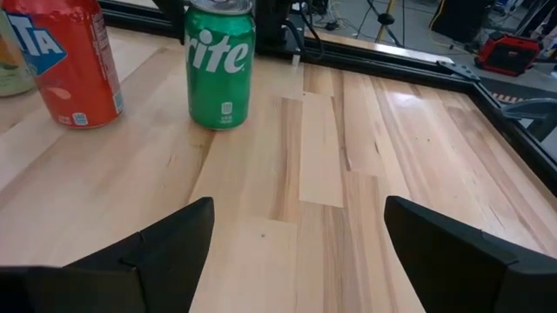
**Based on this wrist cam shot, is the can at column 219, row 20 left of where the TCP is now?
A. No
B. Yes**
B. Yes

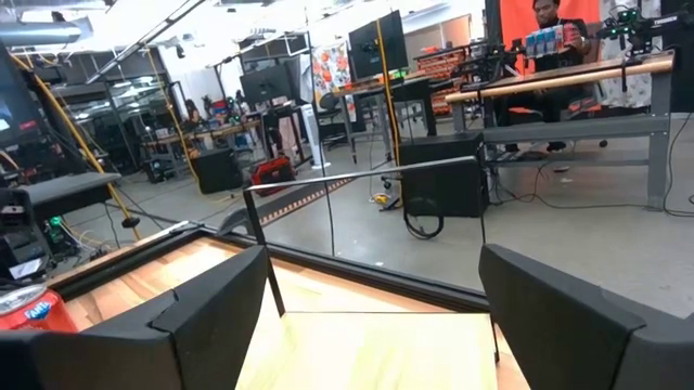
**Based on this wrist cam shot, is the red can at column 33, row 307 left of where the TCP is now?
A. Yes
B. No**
A. Yes

